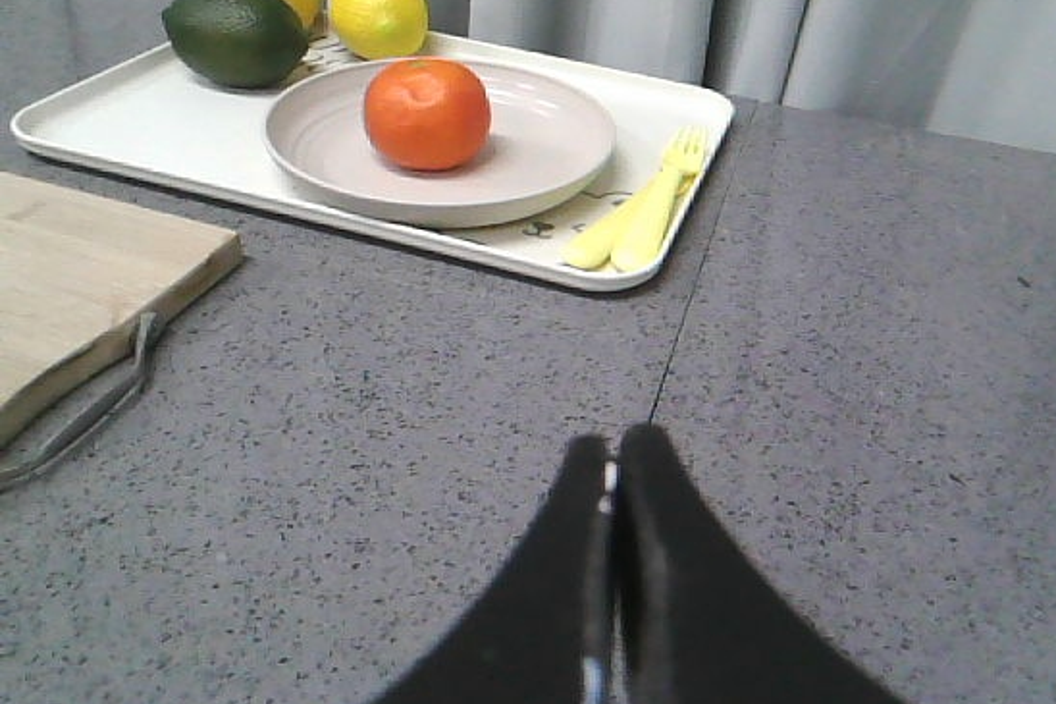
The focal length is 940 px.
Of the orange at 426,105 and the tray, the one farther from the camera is the tray.
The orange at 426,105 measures 2.7 inches across.
